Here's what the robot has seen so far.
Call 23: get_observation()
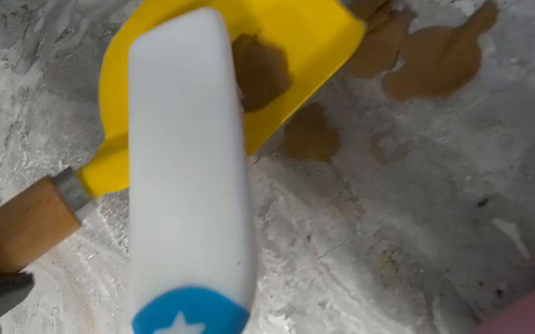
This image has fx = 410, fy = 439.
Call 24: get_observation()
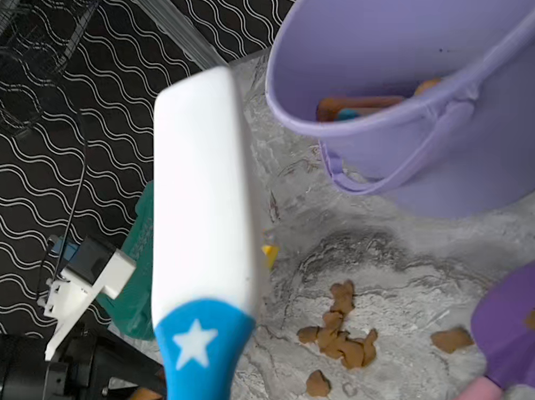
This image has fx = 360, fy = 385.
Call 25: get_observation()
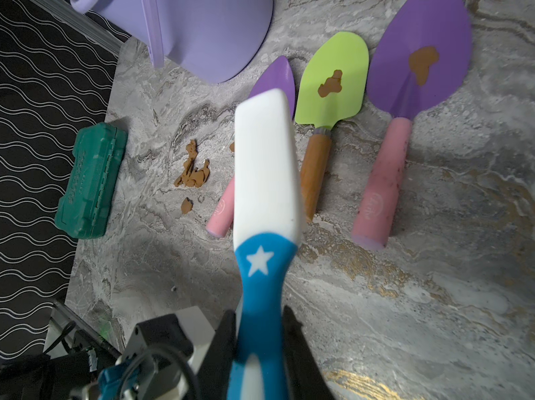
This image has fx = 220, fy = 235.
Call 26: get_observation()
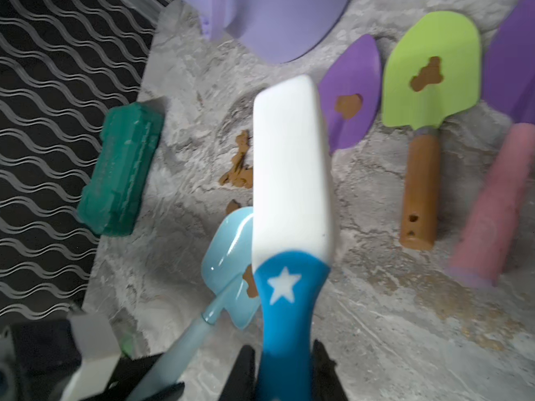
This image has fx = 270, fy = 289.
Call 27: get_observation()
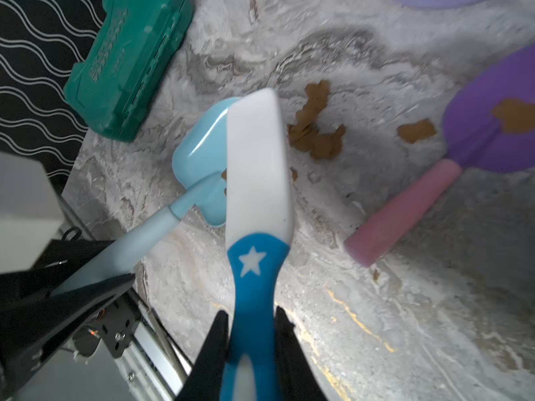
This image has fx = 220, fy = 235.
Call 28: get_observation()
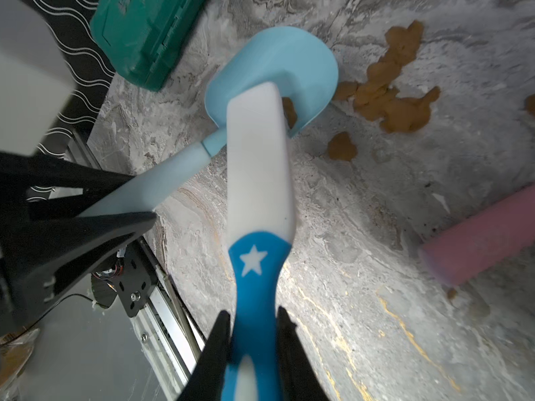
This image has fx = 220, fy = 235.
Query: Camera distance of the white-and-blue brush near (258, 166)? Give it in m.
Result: 0.112
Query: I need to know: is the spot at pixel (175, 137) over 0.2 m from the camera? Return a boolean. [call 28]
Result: True
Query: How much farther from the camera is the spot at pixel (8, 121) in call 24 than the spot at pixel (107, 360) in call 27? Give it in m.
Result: 0.226
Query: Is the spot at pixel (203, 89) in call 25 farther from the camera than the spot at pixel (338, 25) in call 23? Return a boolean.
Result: True
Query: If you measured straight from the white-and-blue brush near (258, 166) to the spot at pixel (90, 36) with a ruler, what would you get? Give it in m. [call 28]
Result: 0.510
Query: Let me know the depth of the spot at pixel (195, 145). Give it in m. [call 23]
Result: 0.113
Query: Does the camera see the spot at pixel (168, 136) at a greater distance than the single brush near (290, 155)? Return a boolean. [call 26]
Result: True
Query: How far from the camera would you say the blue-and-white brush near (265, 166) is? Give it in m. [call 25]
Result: 0.112
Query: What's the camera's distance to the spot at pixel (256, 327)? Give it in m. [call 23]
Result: 0.188
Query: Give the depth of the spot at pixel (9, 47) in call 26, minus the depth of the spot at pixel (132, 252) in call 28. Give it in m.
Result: 0.275
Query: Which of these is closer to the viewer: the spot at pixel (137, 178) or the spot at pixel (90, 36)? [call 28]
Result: spot at pixel (137, 178)
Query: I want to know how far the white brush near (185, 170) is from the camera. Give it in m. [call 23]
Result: 0.110
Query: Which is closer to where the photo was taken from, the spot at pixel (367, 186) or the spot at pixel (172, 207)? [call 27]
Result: spot at pixel (172, 207)
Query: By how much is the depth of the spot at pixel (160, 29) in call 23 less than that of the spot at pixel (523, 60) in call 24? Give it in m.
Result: 0.101
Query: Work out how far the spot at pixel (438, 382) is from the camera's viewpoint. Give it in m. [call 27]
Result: 0.183
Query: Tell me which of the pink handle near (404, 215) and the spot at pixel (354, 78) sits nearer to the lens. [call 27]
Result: pink handle near (404, 215)
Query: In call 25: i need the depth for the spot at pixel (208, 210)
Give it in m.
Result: 0.319
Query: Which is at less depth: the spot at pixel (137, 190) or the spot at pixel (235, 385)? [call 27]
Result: spot at pixel (235, 385)
